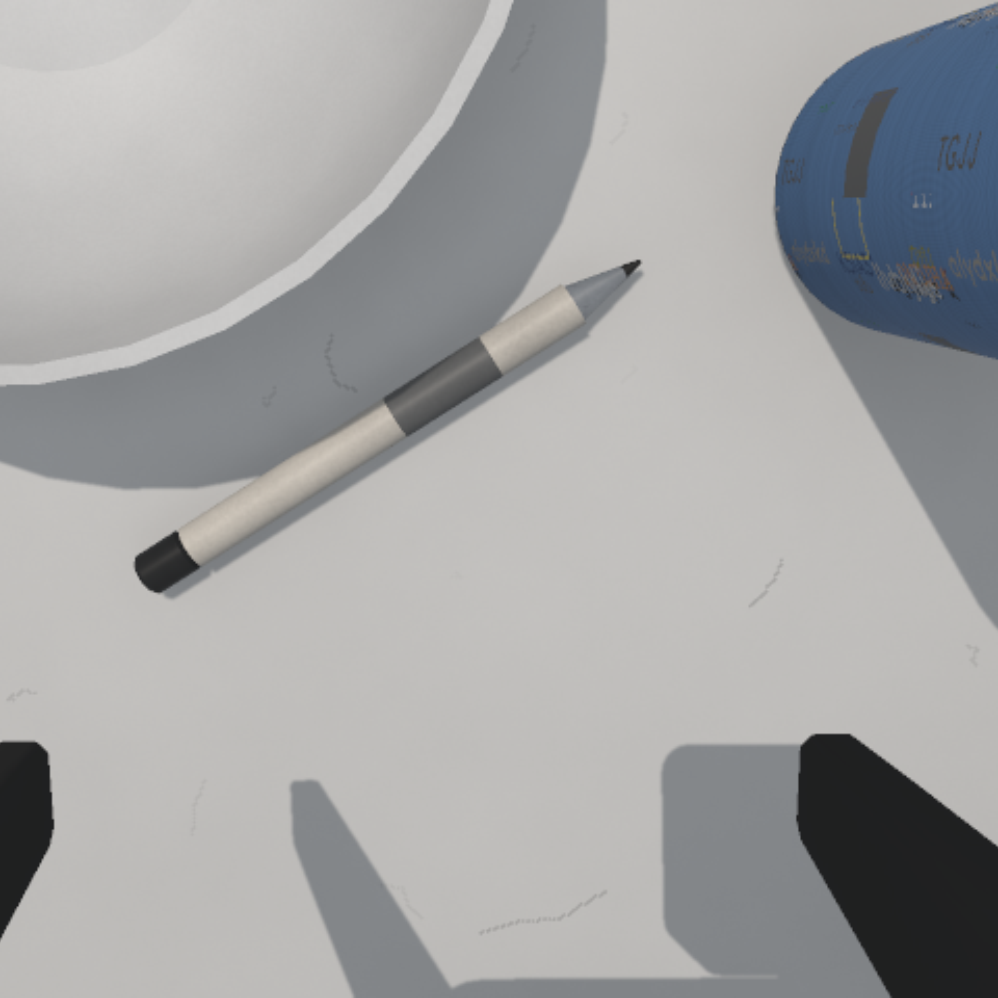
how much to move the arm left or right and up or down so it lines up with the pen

0.8 cm to the left / 3.1 cm up.

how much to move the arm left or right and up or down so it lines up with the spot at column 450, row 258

0.6 cm to the right / 6.3 cm up.

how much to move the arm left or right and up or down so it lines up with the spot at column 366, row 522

1.0 cm to the left / 1.1 cm up.

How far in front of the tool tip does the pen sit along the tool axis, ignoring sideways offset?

8.9 cm.

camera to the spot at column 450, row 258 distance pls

23.4 cm.

